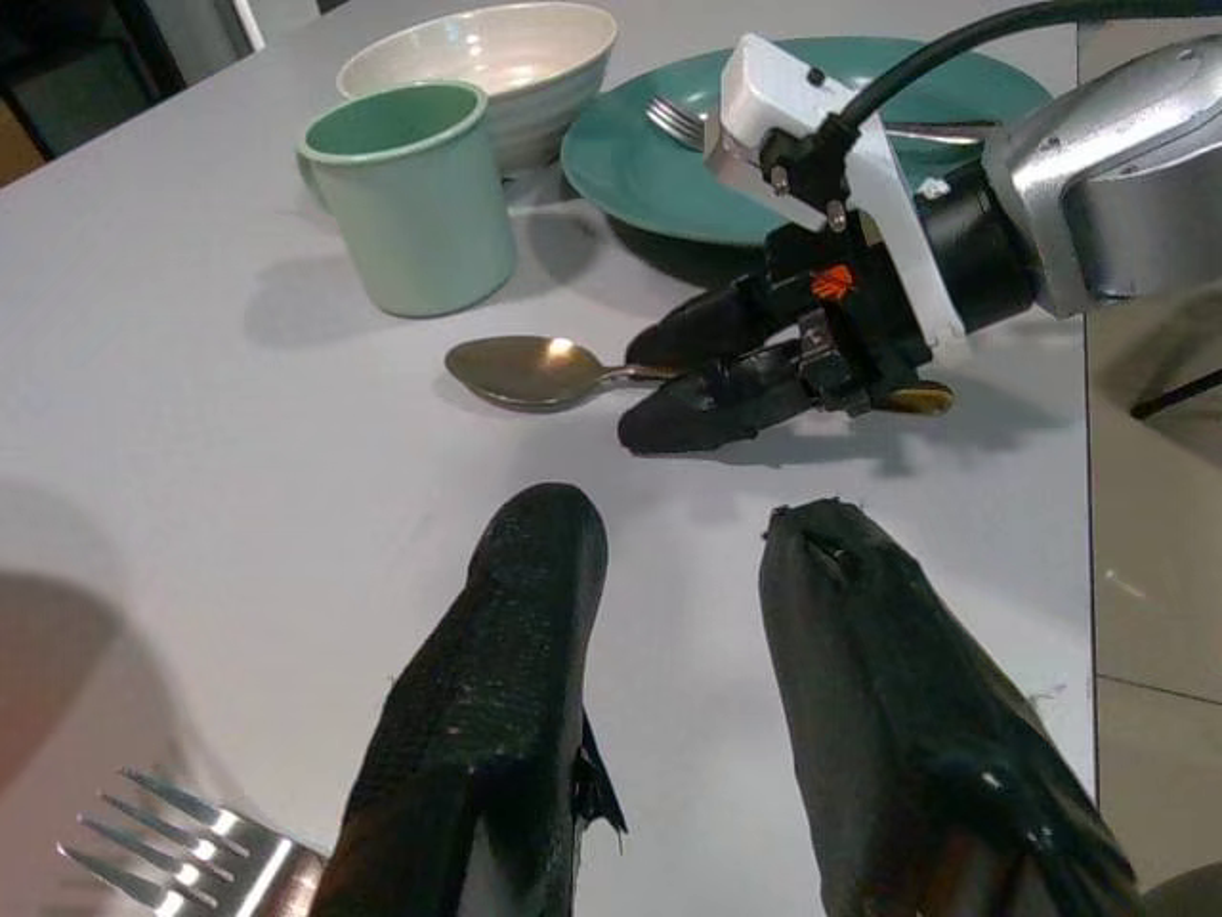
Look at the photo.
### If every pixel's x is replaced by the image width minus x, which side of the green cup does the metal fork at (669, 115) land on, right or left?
left

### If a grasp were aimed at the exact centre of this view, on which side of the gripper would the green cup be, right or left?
left

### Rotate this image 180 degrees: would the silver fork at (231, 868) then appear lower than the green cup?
no

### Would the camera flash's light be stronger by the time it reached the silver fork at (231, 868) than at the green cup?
yes

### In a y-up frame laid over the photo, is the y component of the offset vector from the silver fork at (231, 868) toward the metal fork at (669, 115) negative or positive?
positive

